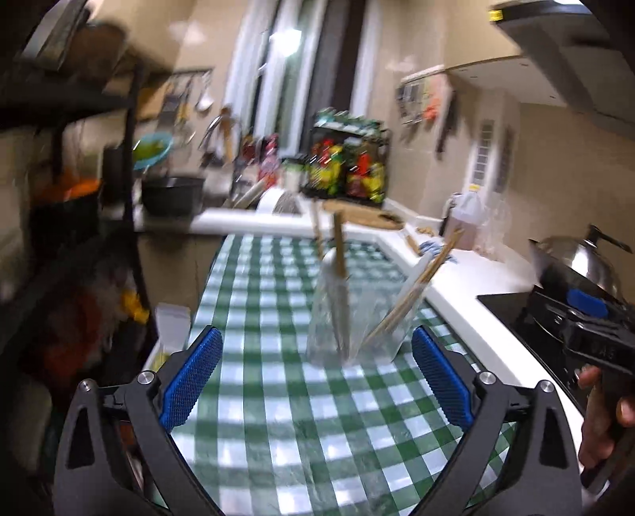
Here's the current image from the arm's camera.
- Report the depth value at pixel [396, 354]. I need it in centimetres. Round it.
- roughly 37 cm
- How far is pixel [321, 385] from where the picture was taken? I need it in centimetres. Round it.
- roughly 30 cm
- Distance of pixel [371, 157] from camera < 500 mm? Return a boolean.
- false
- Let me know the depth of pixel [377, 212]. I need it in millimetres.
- roughly 1002 mm
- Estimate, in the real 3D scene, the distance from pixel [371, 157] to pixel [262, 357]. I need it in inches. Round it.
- roughly 45 in
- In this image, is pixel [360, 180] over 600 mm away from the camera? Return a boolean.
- true
